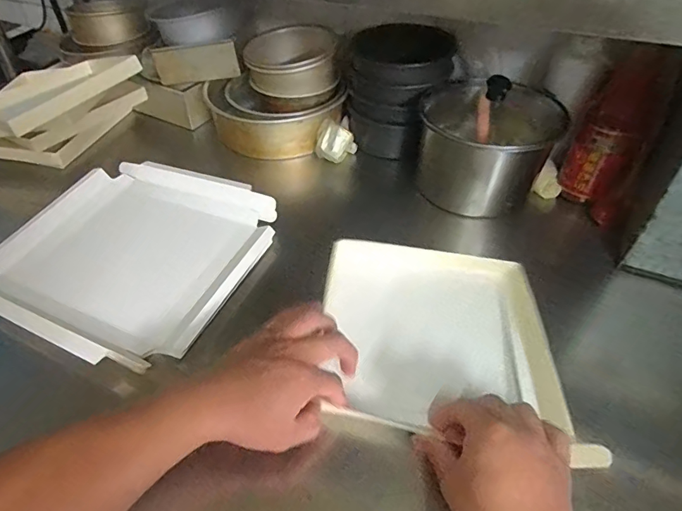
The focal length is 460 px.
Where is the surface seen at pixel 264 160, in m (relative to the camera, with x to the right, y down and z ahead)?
(-0.139, -0.170, 0.803)

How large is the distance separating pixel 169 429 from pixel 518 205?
1.857 ft

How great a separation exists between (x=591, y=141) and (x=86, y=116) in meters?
0.753

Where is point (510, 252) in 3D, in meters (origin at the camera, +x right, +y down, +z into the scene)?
(0.261, -0.007, 0.760)

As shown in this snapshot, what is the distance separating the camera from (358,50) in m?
0.759

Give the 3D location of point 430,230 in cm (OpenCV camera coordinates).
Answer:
(13.9, -4.1, 76.1)

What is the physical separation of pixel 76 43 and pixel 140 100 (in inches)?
10.76

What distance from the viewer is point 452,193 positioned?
28.07 inches

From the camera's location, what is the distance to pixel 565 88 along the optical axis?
27.16 inches

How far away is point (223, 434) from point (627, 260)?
52.3 cm

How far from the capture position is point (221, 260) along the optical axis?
599 mm

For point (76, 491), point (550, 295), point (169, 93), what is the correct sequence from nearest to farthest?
point (76, 491), point (550, 295), point (169, 93)

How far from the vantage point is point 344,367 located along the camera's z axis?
460mm

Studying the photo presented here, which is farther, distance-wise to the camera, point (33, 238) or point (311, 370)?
point (33, 238)

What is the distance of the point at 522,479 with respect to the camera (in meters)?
0.354

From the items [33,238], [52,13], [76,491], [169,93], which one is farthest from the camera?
[52,13]

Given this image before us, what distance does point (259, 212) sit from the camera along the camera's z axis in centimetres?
64.2

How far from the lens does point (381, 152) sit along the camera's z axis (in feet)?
2.666

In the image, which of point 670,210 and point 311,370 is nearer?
point 311,370

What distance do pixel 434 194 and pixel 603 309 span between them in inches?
10.72

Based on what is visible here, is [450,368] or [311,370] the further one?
[450,368]

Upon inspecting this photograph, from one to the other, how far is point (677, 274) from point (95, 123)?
865 mm

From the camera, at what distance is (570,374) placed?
69.2 cm
